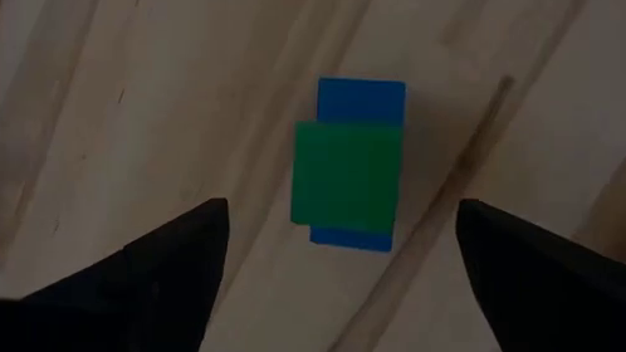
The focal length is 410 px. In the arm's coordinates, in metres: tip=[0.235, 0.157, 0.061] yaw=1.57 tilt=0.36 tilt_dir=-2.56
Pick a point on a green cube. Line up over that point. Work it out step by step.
Green cube: pixel (346, 181)
Spot straight below the gripper: (352, 213)
Error right in the picture ≈ -0.001 m
Error up in the picture ≈ 0.009 m
Picture right, in the arm's axes = (cos(yaw), sin(yaw)) = (cos(1.57), sin(1.57)) = (0.001, 1.000)
Picture up, in the arm's axes = (-sin(yaw), cos(yaw)) = (-1.000, 0.001)
Move = error right × picture right + error up × picture up = -0.001 × (0.001, 1.000) + 0.009 × (-1.000, 0.001) = (-0.009, -0.001) m
Goal = tip + move = (0.235, 0.157) + (-0.009, -0.001) = (0.226, 0.156) m
Distance to move = √((-0.009)² + (-0.001)²) = 0.009 m
Already lined up (within 0.02 m)? 0.009 < 0.02, so yes
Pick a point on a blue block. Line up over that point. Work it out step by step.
Blue block: pixel (353, 101)
Spot straight below the gripper: (352, 213)
Error right in the picture ≈ -0.002 m
Error up in the picture ≈ 0.034 m
Picture right, in the arm's axes = (cos(yaw), sin(yaw)) = (cos(1.57), sin(1.57)) = (0.001, 1.000)
Picture up, in the arm's axes = (-sin(yaw), cos(yaw)) = (-1.000, 0.001)
Move = error right × picture right + error up × picture up = -0.002 × (0.001, 1.000) + 0.034 × (-1.000, 0.001) = (-0.034, -0.002) m
Goal = tip + move = (0.235, 0.157) + (-0.034, -0.002) = (0.201, 0.155) m
Distance to move = √((-0.034)² + (-0.002)²) = 0.034 m
Already lined up (within 0.02 m)? 0.034 ≥ 0.02, so no
